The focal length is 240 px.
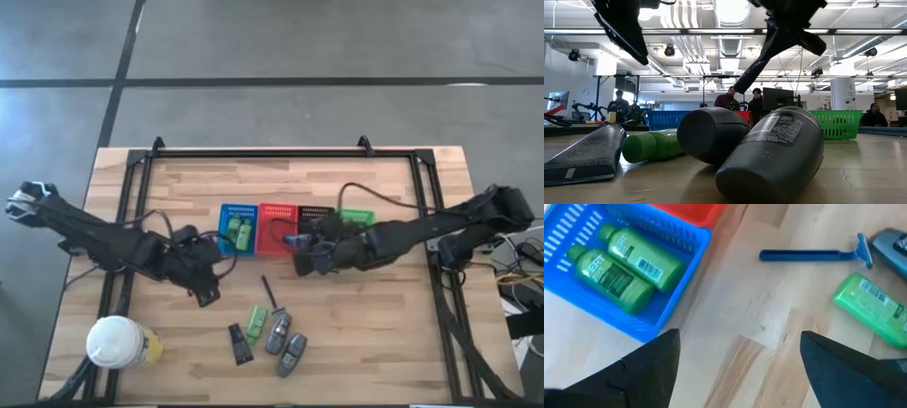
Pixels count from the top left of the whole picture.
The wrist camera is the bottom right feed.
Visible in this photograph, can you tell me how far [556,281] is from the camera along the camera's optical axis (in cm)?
22.9

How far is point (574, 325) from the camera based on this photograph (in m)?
0.255

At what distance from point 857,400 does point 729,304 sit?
192 mm

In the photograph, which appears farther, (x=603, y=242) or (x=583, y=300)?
(x=603, y=242)

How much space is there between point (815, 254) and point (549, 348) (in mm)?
303

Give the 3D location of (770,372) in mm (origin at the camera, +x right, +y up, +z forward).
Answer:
(45, -67, 245)

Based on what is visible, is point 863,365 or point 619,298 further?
point 619,298

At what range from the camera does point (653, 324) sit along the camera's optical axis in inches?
9.87

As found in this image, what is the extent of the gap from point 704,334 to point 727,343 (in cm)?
2.6

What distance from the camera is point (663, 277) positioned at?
0.771ft

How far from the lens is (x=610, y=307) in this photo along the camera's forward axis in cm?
23.4

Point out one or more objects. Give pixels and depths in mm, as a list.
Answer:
- blue basket [560,273]: 248 mm

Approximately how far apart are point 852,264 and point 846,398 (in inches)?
8.90

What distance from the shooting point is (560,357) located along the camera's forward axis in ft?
0.819

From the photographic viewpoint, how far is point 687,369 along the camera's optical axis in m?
0.247

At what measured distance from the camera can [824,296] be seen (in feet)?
0.850

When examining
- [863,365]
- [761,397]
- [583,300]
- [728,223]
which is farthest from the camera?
[728,223]

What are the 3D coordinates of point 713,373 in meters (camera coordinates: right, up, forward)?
(-0.012, -0.068, 0.246)
